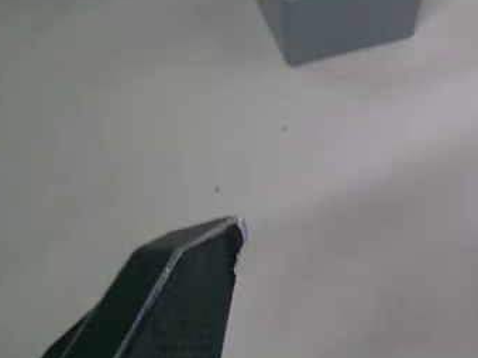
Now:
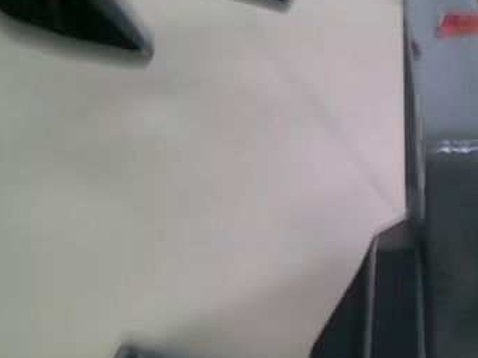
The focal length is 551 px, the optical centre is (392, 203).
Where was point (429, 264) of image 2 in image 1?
on the gripper
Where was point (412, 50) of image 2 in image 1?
moved
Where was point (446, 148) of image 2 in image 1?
moved
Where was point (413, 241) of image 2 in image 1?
on the gripper
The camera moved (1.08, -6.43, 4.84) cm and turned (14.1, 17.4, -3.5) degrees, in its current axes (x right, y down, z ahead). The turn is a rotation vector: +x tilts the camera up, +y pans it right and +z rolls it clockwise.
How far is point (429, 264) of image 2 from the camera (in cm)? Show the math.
In image 1: it moves with the camera, so can't triangulate
Estimated depth ≈ 8.2 cm
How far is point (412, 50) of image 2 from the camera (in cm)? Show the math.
In image 1: it moved, so can't triangulate
Estimated depth ≈ 9.8 cm
